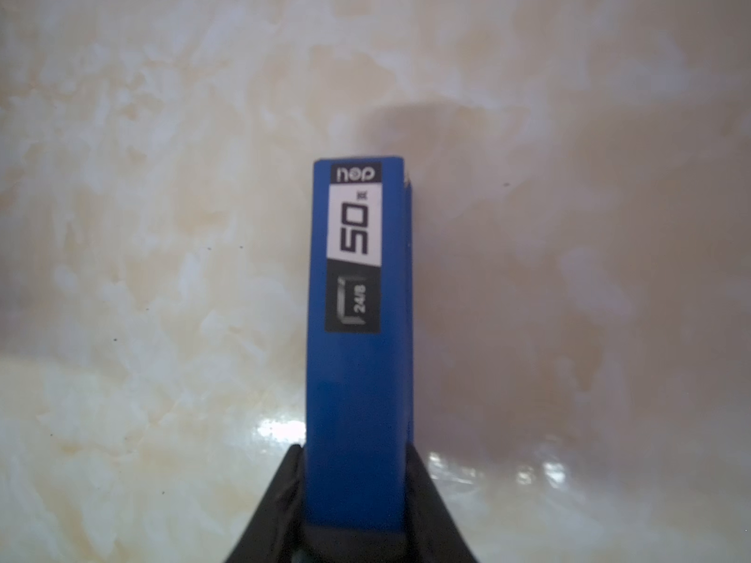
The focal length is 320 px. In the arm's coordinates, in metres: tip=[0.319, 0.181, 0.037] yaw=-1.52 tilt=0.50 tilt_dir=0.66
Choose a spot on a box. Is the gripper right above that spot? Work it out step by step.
Box: at (361, 272)
Spot straight below the gripper: (345, 462)
Error right in the image ≈ 0.009 m
Error up in the image ≈ 0.054 m
Image right, in the arm's axes = (cos(yaw), sin(yaw)) = (cos(-1.52), sin(-1.52)) = (0.051, -0.999)
Image up, in the arm's axes = (-sin(yaw), cos(yaw)) = (0.999, 0.051)
Move = error right × image right + error up × image up = 0.009 × (0.051, -0.999) + 0.054 × (0.999, 0.051) = (0.054, -0.006) m
New position = tip + move = (0.319, 0.181) + (0.054, -0.006) = (0.373, 0.175) m
Length of the move = √(0.054² + (-0.006)²) = 0.054 m
Lined up (within 0.02 m)? 0.054 ≥ 0.02, so no
